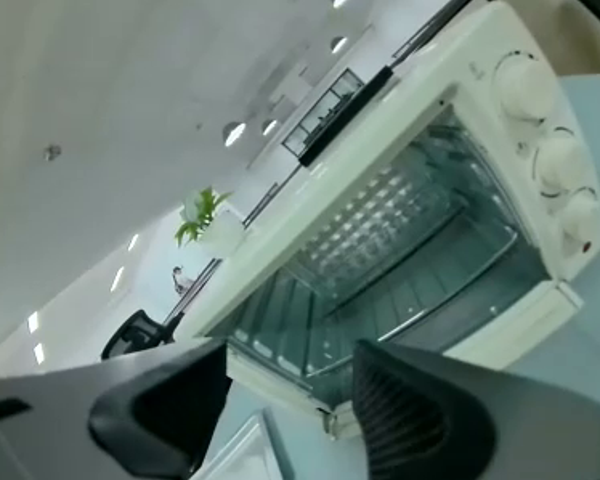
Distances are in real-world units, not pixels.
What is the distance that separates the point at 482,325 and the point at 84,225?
3.696 meters

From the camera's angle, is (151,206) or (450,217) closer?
(450,217)

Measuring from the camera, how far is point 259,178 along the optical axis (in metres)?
6.859

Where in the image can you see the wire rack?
[435, 286]

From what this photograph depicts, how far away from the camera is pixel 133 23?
5.980ft

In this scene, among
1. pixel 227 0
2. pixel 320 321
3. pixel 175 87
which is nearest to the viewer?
pixel 320 321

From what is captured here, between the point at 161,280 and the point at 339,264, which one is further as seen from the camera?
the point at 161,280

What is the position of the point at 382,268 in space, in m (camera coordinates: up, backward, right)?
(-0.056, -0.448, 0.156)

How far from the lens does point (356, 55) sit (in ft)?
18.250

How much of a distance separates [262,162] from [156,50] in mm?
4617

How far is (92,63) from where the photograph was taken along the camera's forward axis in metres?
1.808

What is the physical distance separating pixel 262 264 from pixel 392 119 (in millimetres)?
140

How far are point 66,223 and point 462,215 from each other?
3.661 m

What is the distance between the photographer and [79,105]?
2.076 meters

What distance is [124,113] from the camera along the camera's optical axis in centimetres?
279.2

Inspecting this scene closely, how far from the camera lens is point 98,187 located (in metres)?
2.789

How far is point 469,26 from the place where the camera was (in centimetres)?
10.1

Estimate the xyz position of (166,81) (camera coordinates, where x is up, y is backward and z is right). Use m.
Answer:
(2.417, -2.958, -2.056)
